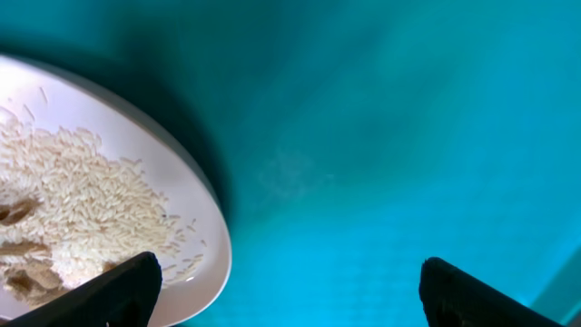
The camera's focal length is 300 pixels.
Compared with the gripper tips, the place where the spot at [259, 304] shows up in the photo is lower.
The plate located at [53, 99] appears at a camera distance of 117mm.
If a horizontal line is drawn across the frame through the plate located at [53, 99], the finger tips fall below it.
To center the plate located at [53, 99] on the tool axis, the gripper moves 95mm to the left and 44mm up.
